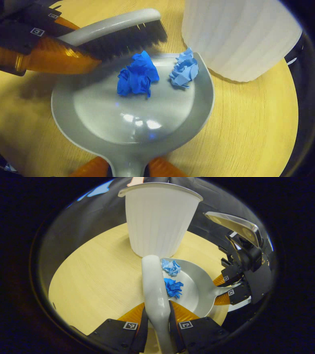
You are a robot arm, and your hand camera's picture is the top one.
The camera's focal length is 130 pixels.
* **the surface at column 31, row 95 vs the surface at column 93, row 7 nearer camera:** The surface at column 31, row 95
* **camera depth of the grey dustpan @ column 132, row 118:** 162 millimetres
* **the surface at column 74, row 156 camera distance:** 138 millimetres
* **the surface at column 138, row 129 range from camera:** 155 millimetres
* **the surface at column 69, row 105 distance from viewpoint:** 140 millimetres
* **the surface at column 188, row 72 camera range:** 175 millimetres
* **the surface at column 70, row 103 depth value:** 144 millimetres
